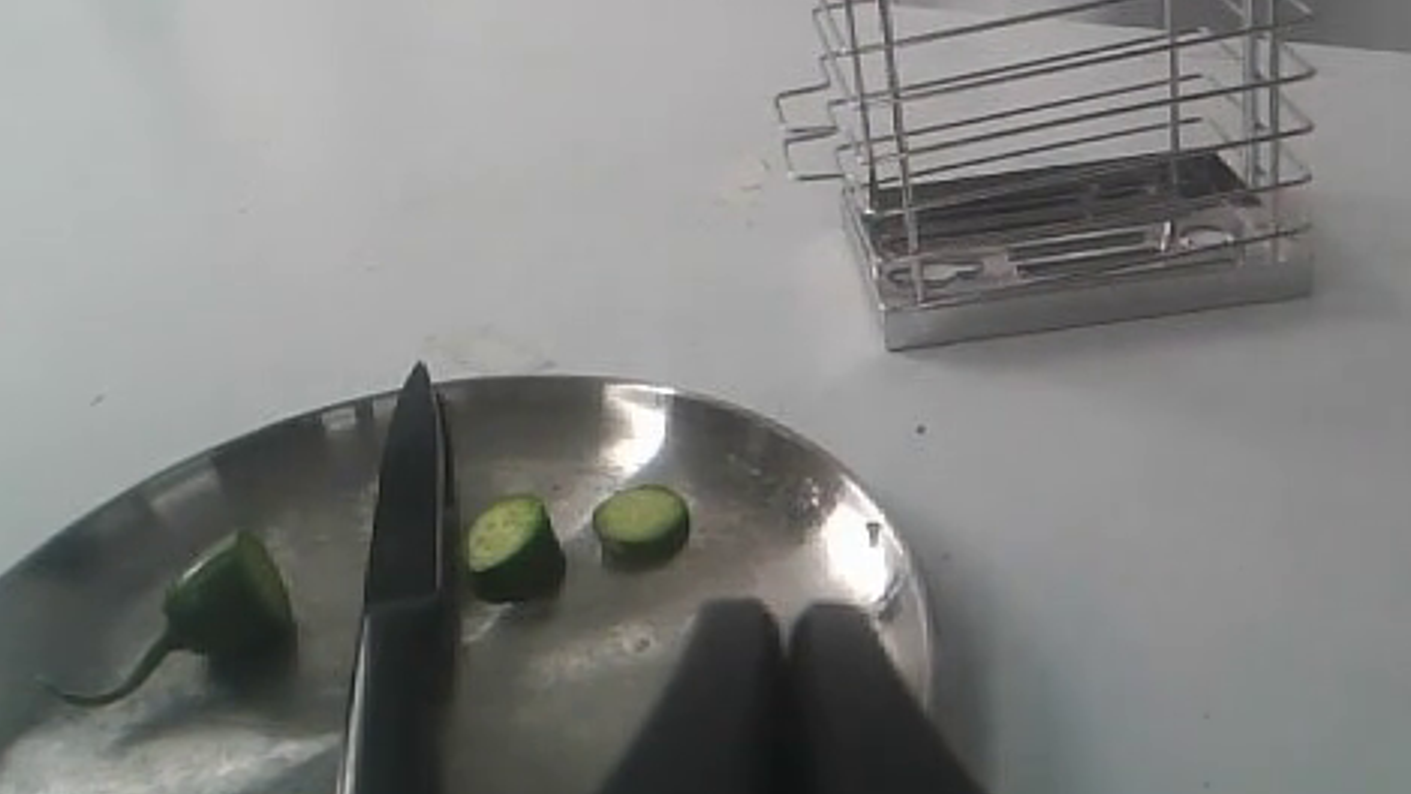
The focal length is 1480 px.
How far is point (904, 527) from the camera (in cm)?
43.7
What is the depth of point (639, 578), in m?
0.418
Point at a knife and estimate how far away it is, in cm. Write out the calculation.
Location: (392, 684)
Edge pixels: (349, 699), (447, 710)
Size in pixels = sqrt((447 - 349)^2 + (710 - 699)^2) = 99 px
Physical size ≈ 2.3 cm
Distance = focal length * physical size / size in pixels = 1480 * 2.3 / 99 = 34.4 cm
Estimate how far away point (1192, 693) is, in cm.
37.4
